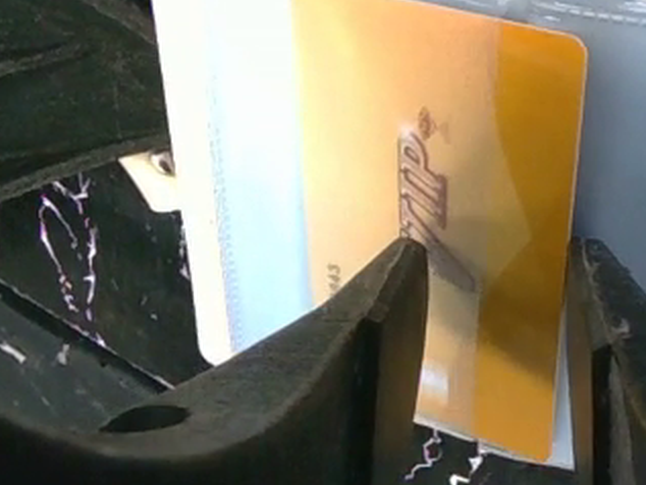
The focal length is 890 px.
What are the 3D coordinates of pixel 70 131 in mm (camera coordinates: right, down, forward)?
(-44, -20, 171)

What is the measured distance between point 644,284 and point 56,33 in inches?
4.24

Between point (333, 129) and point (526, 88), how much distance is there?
0.038 m

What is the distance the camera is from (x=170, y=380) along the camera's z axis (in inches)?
10.41

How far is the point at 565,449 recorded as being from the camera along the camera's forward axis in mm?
168

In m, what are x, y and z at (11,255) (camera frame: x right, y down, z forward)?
(-0.088, 0.003, 0.287)

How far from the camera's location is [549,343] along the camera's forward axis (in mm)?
155

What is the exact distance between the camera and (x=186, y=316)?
0.808 feet

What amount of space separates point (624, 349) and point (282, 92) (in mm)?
87

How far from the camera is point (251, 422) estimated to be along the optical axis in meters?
0.076

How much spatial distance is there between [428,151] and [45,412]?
0.707ft

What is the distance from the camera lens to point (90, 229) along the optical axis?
256 millimetres

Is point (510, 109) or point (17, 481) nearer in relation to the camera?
point (17, 481)

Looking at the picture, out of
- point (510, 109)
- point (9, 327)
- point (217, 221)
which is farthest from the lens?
point (9, 327)

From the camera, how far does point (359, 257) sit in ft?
0.550

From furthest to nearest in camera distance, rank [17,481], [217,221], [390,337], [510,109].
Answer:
[217,221] → [510,109] → [390,337] → [17,481]

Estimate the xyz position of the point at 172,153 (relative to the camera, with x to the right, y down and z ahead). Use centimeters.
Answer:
(-2.9, -1.8, 18.6)

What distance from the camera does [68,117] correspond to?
0.170 m

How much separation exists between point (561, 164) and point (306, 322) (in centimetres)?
5.3

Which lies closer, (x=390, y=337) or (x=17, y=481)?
(x=17, y=481)

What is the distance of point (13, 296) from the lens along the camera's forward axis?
0.305 meters

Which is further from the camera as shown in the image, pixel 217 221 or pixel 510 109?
pixel 217 221

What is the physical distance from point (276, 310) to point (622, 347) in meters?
0.104
